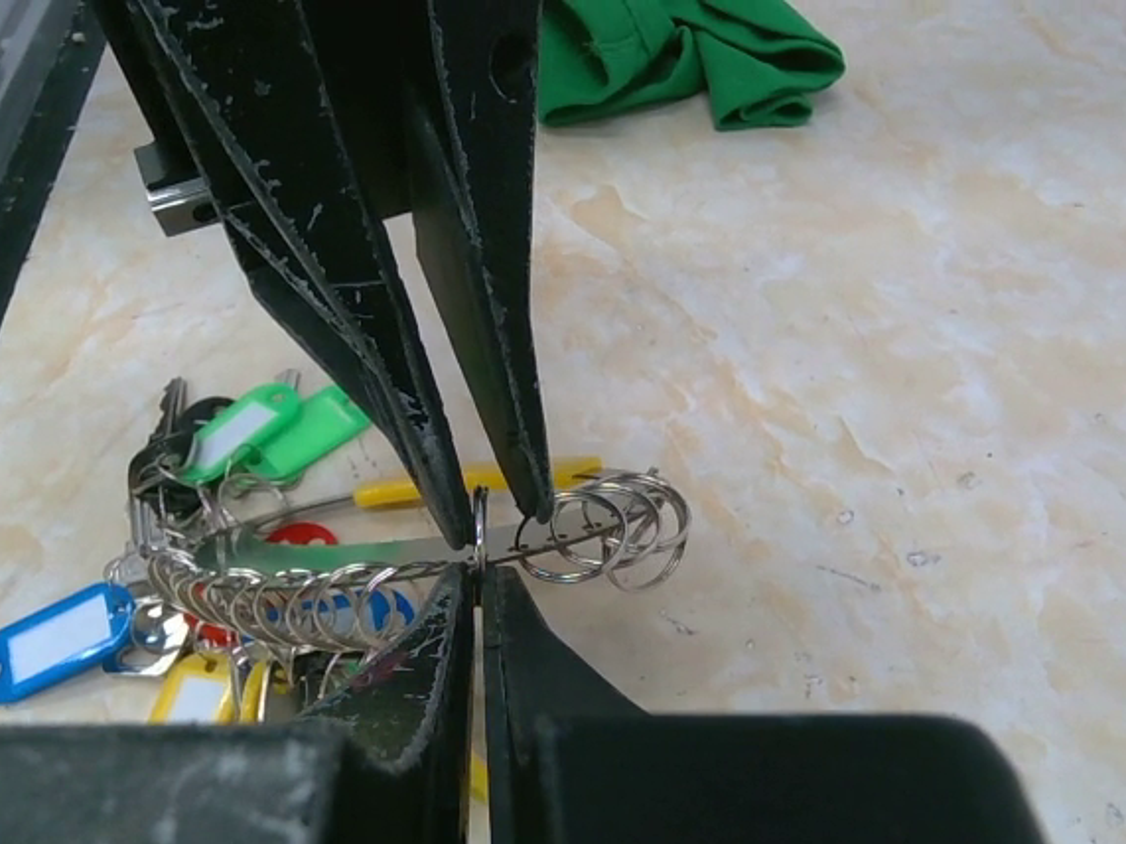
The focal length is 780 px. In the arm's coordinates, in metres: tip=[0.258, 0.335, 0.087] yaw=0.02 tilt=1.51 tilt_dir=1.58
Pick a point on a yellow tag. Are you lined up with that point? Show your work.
Yellow tag: pixel (198, 685)
Spot straight below the gripper: (482, 718)
Offset right in the image ≈ -0.077 m
Offset up in the image ≈ 0.008 m
Image right, in the arm's axes = (cos(yaw), sin(yaw)) = (cos(0.02), sin(0.02)) = (1.000, 0.020)
Image up, in the arm's axes = (-sin(yaw), cos(yaw)) = (-0.020, 1.000)
Move = offset right * image right + offset up * image up = -0.077 * (1.000, 0.020) + 0.008 * (-0.020, 1.000) = (-0.077, 0.006) m
New position = tip + move = (0.258, 0.335) + (-0.077, 0.006) = (0.181, 0.341) m
Length of the move = sqrt((-0.077)^2 + 0.006^2) = 0.077 m
Lined up (within 0.02 m)? 0.077 >= 0.02, so no
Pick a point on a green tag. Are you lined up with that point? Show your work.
Green tag: pixel (233, 438)
Spot straight below the gripper: (482, 718)
Offset right in the image ≈ -0.082 m
Offset up in the image ≈ 0.088 m
Image right, in the arm's axes = (cos(yaw), sin(yaw)) = (cos(0.02), sin(0.02)) = (1.000, 0.020)
Image up, in the arm's axes = (-sin(yaw), cos(yaw)) = (-0.020, 1.000)
Move = offset right * image right + offset up * image up = -0.082 * (1.000, 0.020) + 0.088 * (-0.020, 1.000) = (-0.084, 0.086) m
New position = tip + move = (0.258, 0.335) + (-0.084, 0.086) = (0.174, 0.421) m
Length of the move = sqrt((-0.084)^2 + 0.086^2) = 0.120 m
Lined up (within 0.02 m)? 0.120 >= 0.02, so no
